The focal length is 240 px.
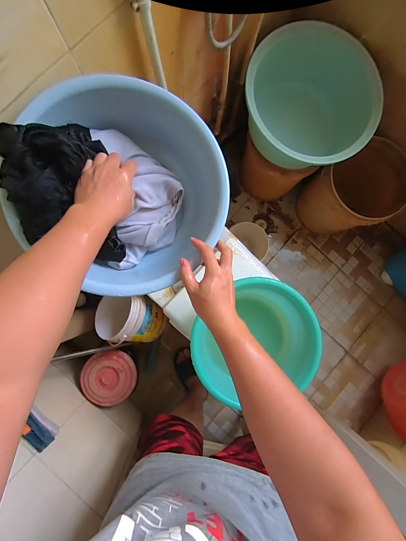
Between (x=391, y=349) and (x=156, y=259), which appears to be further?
(x=391, y=349)

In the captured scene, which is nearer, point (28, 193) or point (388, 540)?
point (388, 540)

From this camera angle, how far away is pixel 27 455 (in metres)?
0.619

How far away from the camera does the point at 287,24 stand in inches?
31.24

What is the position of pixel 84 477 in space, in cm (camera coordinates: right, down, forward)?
(-34.0, 59.8, 69.0)

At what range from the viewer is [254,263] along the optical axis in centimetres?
80.7

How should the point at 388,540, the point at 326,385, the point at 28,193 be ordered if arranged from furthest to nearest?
the point at 326,385, the point at 28,193, the point at 388,540

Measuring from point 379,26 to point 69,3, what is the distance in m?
0.908

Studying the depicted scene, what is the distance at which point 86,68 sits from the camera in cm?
42.6

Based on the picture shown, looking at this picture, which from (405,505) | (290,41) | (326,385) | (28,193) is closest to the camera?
(28,193)

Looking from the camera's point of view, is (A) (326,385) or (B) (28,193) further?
(A) (326,385)

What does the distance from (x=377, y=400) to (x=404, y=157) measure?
112.6 centimetres

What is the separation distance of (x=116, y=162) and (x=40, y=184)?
12.5 centimetres

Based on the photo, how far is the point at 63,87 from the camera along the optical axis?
0.359 m

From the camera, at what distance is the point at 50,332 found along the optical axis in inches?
9.92

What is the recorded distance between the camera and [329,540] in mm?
223

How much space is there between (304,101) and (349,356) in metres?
1.184

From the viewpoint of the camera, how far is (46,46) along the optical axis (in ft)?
1.138

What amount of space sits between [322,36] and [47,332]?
114.1 centimetres

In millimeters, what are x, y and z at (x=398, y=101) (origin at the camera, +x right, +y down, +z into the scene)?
(663, -573, 812)

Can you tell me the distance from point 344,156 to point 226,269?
674 millimetres

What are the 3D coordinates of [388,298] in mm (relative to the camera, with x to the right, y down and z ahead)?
(980, 148, 1267)

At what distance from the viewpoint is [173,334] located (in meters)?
1.185
